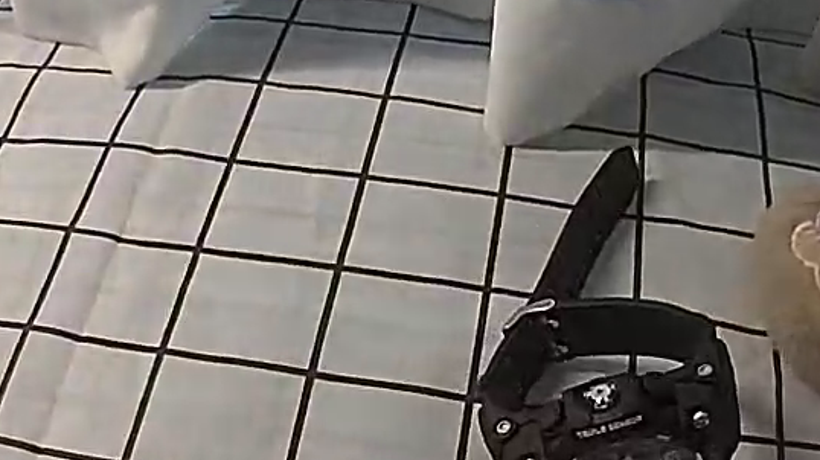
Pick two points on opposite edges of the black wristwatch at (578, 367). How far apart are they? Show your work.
True size ≈ 6.3 cm
Endpoints: (476, 415), (694, 313)
Size in the image = √((694 − 476)² + (415 − 313)²) = 241 px
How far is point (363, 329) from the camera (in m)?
0.285
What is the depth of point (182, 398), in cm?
26.8
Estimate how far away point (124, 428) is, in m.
0.261
